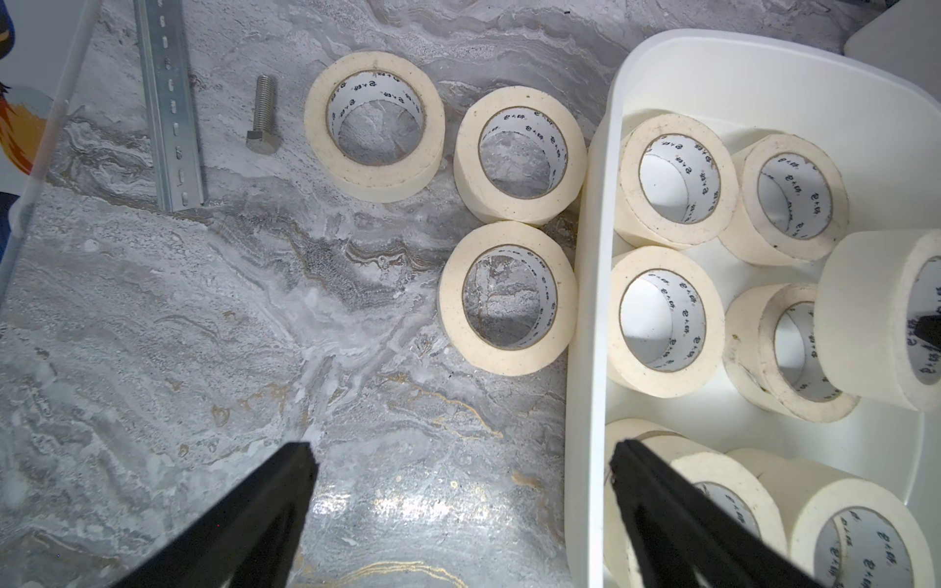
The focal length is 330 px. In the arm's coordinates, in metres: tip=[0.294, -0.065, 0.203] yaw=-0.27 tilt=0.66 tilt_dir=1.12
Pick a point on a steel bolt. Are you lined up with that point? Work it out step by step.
Steel bolt: pixel (262, 141)
Where the gripper would land if lowered straight down: (433, 381)
Error right in the image ≈ -0.144 m
Error up in the image ≈ 0.184 m
Image right, in the arm's axes = (cos(yaw), sin(yaw)) = (cos(-0.27), sin(-0.27)) = (0.964, -0.267)
Image up, in the arm's axes = (-sin(yaw), cos(yaw)) = (0.267, 0.964)
Move = error right * image right + error up * image up = -0.144 * (0.964, -0.267) + 0.184 * (0.267, 0.964) = (-0.090, 0.216) m
New position = tip + move = (0.294, -0.065) + (-0.090, 0.216) = (0.204, 0.151) m
Length of the move = sqrt((-0.090)^2 + 0.216^2) = 0.234 m
Lined up (within 0.02 m)? 0.234 >= 0.02, so no
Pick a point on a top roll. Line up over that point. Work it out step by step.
Top roll: pixel (367, 76)
Where the gripper would land if lowered straight down: (433, 381)
Error right in the image ≈ -0.060 m
Error up in the image ≈ 0.240 m
Image right, in the arm's axes = (cos(yaw), sin(yaw)) = (cos(-0.27), sin(-0.27)) = (0.964, -0.267)
Image up, in the arm's axes = (-sin(yaw), cos(yaw)) = (0.267, 0.964)
Move = error right * image right + error up * image up = -0.060 * (0.964, -0.267) + 0.240 * (0.267, 0.964) = (0.006, 0.247) m
New position = tip + move = (0.294, -0.065) + (0.006, 0.247) = (0.300, 0.182) m
Length of the move = sqrt(0.006^2 + 0.247^2) = 0.247 m
Lined up already (within 0.02 m)? 0.247 >= 0.02, so no
